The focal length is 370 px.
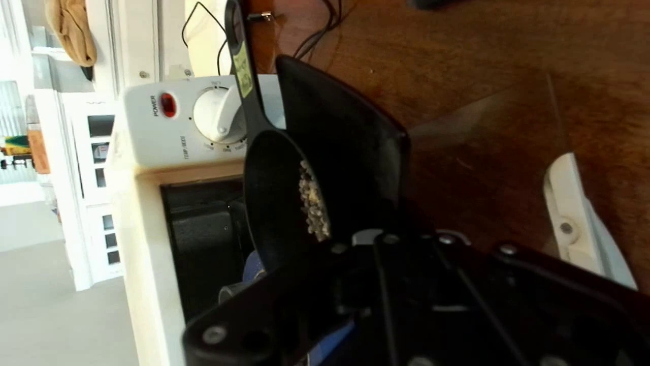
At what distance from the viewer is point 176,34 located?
1608 mm

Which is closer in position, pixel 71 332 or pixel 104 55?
pixel 104 55

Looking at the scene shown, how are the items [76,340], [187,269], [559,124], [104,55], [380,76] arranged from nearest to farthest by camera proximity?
[559,124]
[380,76]
[187,269]
[104,55]
[76,340]

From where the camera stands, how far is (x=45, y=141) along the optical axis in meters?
1.562

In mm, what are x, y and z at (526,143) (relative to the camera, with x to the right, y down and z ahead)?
(124, -26, 232)

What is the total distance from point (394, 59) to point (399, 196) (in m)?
0.191

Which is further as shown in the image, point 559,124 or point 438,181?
point 438,181

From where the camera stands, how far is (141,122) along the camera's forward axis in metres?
0.234

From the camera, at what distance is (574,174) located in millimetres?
187

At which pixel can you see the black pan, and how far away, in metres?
[277, 204], 0.228 metres

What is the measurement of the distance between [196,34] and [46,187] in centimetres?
190.0

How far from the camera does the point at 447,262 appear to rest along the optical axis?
0.114 meters

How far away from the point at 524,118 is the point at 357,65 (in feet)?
0.551

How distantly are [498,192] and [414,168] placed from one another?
0.076m

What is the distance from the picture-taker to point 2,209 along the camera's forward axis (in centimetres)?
203.4

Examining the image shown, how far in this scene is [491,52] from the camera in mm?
242

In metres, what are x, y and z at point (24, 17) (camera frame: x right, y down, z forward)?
(-1.312, -0.724, 1.612)

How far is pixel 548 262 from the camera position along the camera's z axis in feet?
0.374
